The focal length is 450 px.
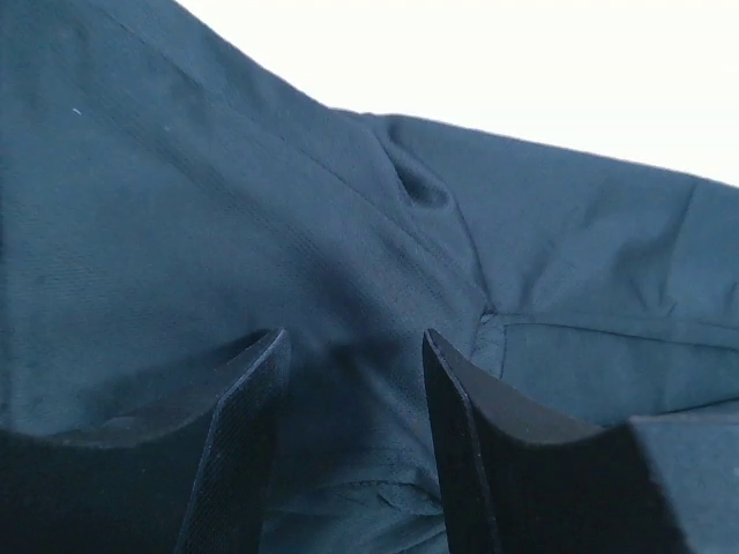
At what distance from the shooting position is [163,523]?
0.205 feet

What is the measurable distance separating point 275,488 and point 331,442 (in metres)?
0.023

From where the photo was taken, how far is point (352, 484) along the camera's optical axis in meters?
0.152

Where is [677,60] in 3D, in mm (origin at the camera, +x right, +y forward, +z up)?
(167, 246, 122)

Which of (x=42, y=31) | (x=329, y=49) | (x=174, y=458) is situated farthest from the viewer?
(x=329, y=49)

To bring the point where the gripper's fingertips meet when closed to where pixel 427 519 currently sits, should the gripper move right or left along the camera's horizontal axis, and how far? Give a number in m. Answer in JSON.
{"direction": "right", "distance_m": 0.027}

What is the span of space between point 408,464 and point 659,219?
0.173 meters

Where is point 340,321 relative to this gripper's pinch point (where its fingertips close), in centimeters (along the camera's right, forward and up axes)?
(-0.4, 0.2, 0.6)

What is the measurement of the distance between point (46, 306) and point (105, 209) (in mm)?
31

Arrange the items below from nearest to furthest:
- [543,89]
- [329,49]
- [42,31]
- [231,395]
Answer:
1. [231,395]
2. [42,31]
3. [329,49]
4. [543,89]

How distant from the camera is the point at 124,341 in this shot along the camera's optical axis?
0.128m

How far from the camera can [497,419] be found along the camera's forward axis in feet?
0.245

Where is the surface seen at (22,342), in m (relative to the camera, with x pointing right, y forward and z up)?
(-0.094, 0.120, -0.016)

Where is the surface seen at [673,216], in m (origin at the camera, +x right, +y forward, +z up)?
(0.153, 0.228, 0.034)

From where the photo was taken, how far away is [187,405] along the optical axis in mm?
85

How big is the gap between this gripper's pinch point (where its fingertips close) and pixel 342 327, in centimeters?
0.6

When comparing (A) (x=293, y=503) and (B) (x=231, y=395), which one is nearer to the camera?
(B) (x=231, y=395)

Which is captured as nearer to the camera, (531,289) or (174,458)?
(174,458)

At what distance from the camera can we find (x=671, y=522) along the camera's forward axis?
30 millimetres

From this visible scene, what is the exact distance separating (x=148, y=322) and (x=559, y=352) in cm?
16.0

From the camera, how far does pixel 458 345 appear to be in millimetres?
170

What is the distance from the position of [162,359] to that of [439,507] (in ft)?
0.360

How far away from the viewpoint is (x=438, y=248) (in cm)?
16.8

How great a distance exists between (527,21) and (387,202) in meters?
0.124

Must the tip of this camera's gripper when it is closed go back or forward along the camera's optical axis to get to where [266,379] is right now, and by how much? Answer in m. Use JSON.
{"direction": "back", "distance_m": 0.036}

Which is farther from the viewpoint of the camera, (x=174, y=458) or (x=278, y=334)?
(x=278, y=334)

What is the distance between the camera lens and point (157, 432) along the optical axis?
68 millimetres
